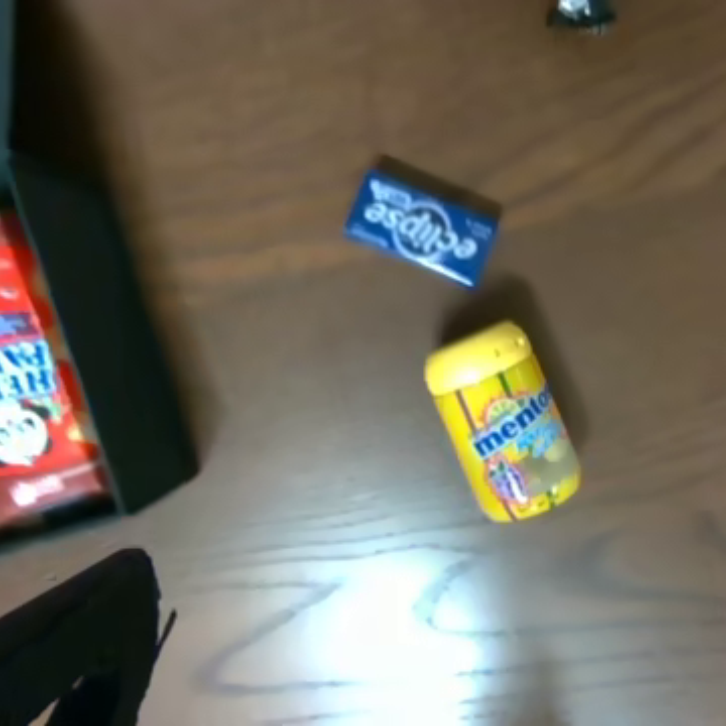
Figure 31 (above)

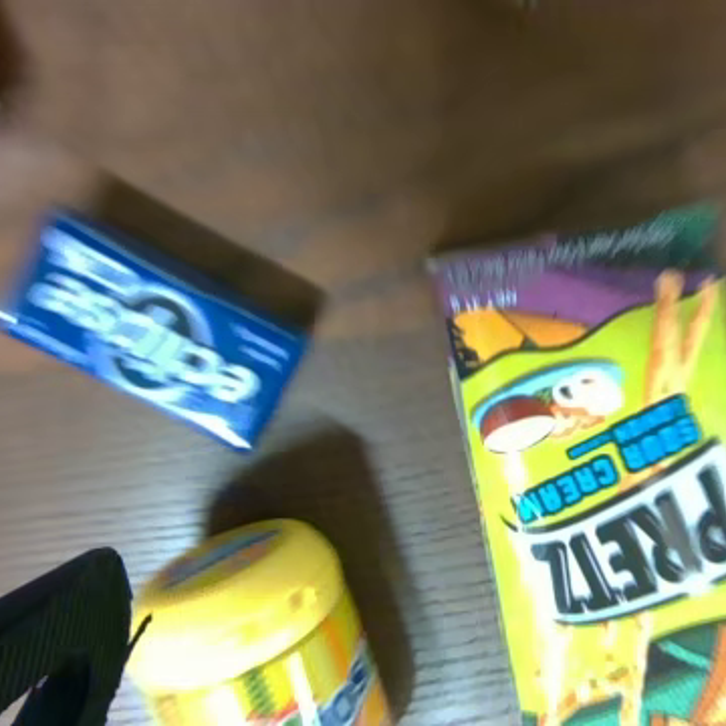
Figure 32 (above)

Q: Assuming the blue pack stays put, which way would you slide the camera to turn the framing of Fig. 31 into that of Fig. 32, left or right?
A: right
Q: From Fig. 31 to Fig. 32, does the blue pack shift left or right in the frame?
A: left
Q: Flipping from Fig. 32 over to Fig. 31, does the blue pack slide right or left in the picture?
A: right
